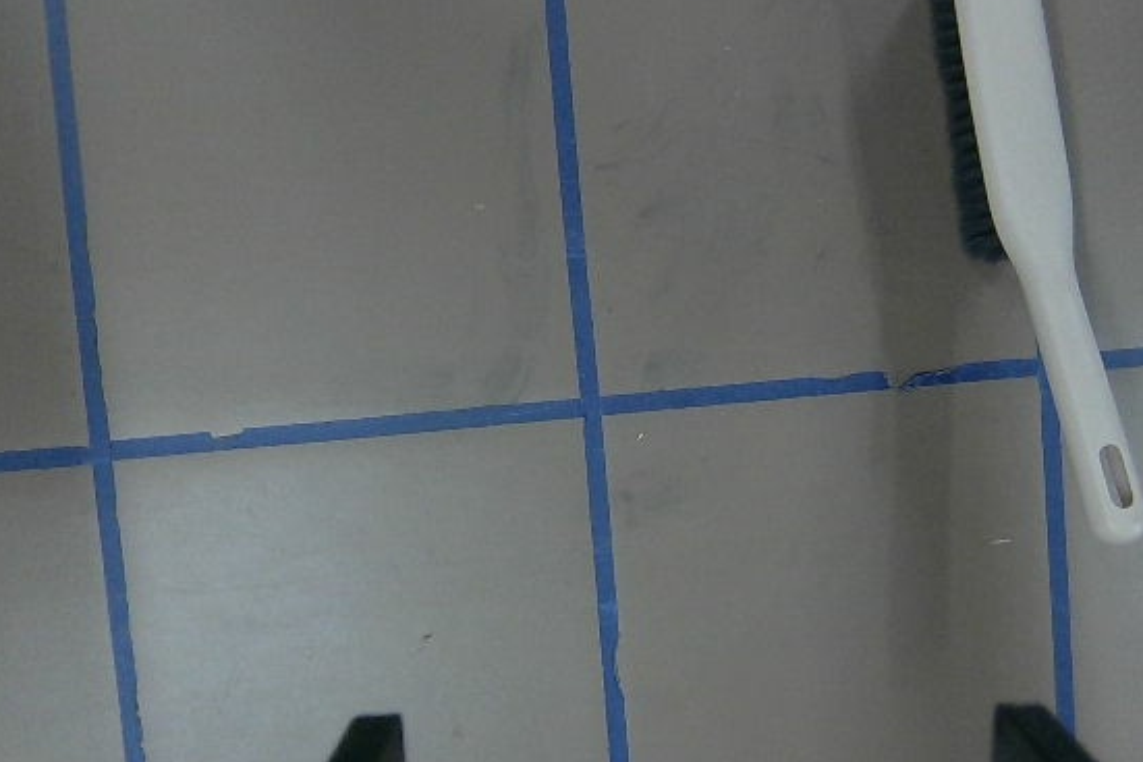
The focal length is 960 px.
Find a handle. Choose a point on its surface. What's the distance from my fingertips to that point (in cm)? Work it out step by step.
Where the fingertips would meet: at (695, 736), depth ≈ 16.0 cm
Handle: at (1100, 455), depth ≈ 42.3 cm
Forward = object depth − fingertip depth = 42.3 − 16.0 = 26.3 cm
Right of the fingertips ≈ 19.6 cm
Down from the fingertips ≈ -2.5 cm
Distance = √(forward² + right² + down²) = √(26.3² + 19.6² + (-2.5)²) = 32.9 cm
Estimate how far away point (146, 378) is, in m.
0.477
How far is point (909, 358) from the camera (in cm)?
49.7
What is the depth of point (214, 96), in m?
0.471
